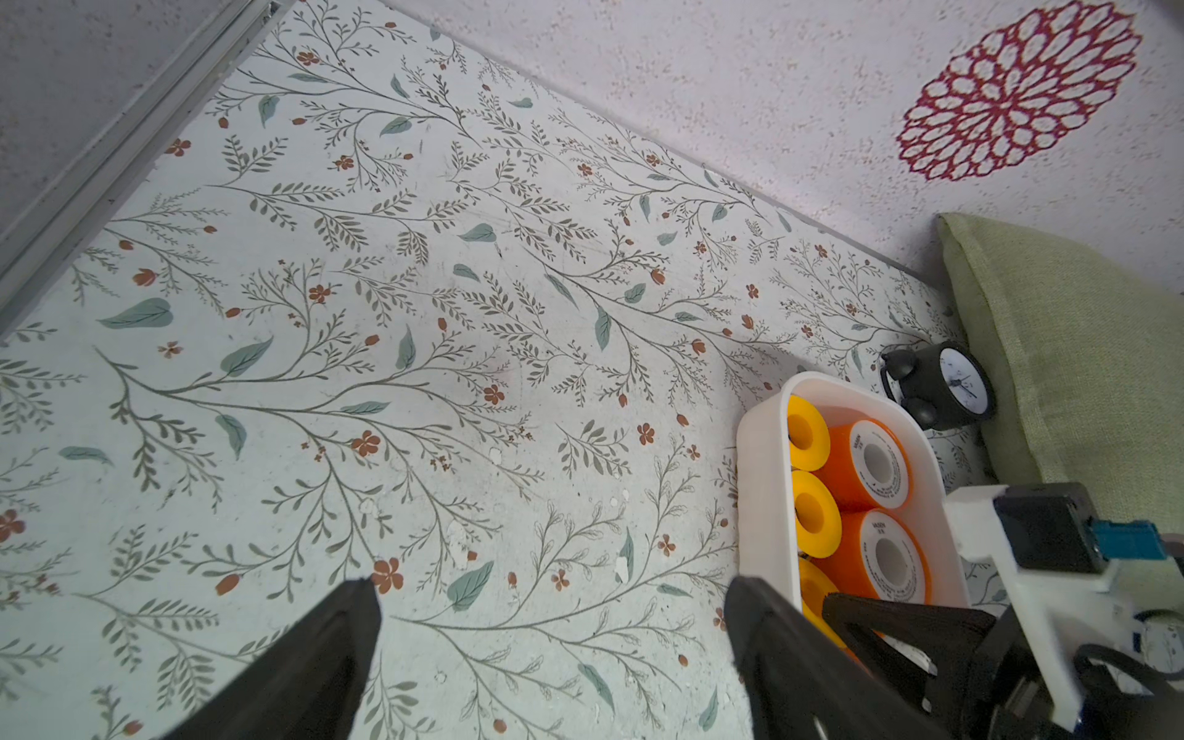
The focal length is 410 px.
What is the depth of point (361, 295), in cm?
29.6
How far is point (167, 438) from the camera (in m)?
0.233
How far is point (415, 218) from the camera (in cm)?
33.1
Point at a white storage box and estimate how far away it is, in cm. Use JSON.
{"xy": [845, 404], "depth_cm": 36.1}
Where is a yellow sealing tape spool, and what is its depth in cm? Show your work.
Pixel: (808, 427)
Edges: (806, 401), (812, 470)
Size in the image = √((812 − 806)² + (470 − 401)²) = 69 px
True size ≈ 5.3 cm
Distance = focal length × true size ÷ size in the image = 410 × 5.3 ÷ 69 = 31.5 cm
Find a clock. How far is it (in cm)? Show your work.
Pixel: (947, 394)
Edges: (931, 346), (944, 429)
Size in the image = √((944 − 931)² + (429 − 346)²) = 84 px
True size ≈ 8.5 cm
Distance = focal length × true size ÷ size in the image = 410 × 8.5 ÷ 84 = 41.5 cm
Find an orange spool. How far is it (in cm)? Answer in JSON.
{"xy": [877, 566], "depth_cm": 30.1}
